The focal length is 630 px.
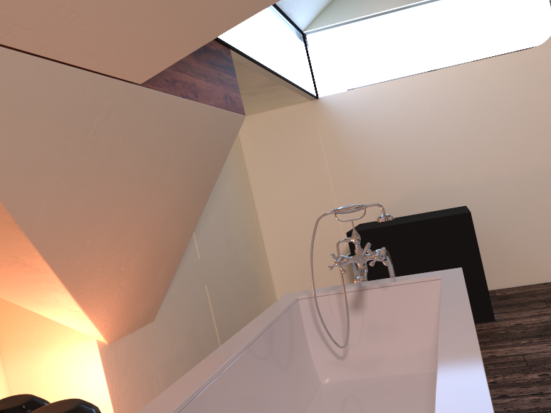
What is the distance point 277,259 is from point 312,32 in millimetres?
2078

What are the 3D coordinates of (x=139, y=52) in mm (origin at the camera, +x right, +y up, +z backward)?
(-418, 476, -1951)

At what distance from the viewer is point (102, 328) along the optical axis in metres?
2.87

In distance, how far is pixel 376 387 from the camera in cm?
250

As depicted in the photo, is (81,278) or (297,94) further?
(297,94)

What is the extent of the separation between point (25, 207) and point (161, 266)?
139 centimetres

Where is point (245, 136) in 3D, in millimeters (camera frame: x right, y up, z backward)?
(-273, 650, -5829)

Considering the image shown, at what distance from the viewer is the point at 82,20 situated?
1606 millimetres

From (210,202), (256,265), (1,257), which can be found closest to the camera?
(1,257)

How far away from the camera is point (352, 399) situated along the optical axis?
2411 mm

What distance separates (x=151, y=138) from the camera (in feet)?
7.87

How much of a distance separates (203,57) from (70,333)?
1437 mm

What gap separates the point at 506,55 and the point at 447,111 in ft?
2.10

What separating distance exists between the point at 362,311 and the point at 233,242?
248 cm

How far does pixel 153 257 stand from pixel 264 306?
8.42 ft

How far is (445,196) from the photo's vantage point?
5413 millimetres

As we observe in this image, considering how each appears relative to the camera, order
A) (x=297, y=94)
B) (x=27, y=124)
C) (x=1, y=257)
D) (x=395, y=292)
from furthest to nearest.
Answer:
(x=297, y=94), (x=395, y=292), (x=1, y=257), (x=27, y=124)

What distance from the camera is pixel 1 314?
3070mm

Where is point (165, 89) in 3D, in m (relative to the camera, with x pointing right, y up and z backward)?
(-0.41, 0.44, -2.35)

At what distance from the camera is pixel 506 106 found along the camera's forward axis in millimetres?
5253

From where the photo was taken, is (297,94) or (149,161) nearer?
(149,161)

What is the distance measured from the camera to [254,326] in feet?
7.47

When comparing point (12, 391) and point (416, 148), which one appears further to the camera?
point (416, 148)
